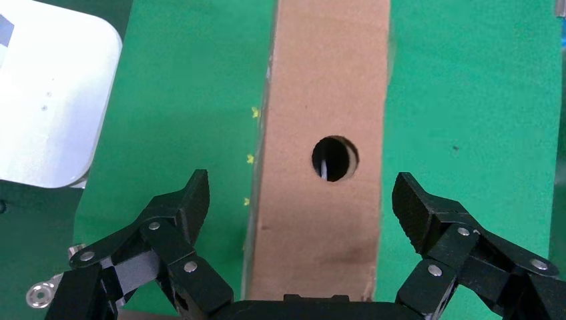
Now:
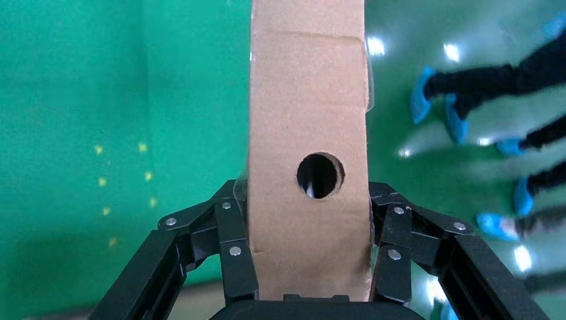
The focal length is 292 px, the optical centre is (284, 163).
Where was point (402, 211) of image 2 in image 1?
on the gripper
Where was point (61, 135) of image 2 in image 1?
[211, 89]
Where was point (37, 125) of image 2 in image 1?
[187, 70]
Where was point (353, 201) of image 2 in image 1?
moved
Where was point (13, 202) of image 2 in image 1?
[142, 165]
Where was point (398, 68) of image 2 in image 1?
out of view
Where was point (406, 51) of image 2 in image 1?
out of view
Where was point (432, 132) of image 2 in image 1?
out of view
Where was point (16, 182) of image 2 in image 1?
[150, 140]
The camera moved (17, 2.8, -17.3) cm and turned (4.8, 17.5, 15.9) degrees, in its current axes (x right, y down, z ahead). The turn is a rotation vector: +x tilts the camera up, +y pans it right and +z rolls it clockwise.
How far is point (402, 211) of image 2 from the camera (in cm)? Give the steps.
Same point in image 1: it moves with the camera, so can't triangulate
Depth: about 11.5 cm
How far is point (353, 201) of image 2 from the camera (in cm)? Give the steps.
Same point in image 1: it moved, so can't triangulate
Depth: about 11.7 cm
